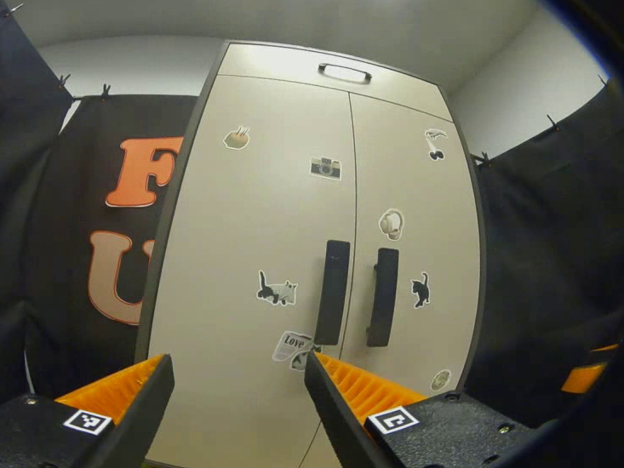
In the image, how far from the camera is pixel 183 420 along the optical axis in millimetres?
255

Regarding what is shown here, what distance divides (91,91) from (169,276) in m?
1.21

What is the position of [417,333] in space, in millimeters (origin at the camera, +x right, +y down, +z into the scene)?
(165, 162, 360)

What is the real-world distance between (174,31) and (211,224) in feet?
6.59

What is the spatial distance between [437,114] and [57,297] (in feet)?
3.97

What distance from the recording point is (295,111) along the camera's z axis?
0.41 m

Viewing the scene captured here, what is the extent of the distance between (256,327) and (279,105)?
389 mm

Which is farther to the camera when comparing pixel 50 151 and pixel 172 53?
pixel 172 53

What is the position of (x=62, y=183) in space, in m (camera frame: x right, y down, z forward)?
(-0.839, -0.199, 0.627)

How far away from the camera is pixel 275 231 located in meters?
0.35

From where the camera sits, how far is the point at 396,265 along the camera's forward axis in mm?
341

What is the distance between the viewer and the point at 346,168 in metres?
0.40

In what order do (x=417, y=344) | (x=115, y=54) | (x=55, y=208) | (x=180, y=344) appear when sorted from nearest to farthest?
(x=180, y=344)
(x=417, y=344)
(x=55, y=208)
(x=115, y=54)

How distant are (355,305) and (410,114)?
0.41 meters

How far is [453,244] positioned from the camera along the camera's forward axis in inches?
16.05

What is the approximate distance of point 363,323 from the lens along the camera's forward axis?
0.34 meters

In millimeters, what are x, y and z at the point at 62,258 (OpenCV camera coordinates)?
(-792, 103, 605)

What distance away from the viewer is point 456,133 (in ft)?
1.57

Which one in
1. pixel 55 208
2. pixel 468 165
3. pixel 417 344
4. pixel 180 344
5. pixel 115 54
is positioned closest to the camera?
pixel 180 344

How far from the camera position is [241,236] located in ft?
1.10

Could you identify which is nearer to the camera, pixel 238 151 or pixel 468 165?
pixel 238 151

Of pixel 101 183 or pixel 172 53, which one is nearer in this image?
pixel 101 183

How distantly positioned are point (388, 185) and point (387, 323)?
227 millimetres
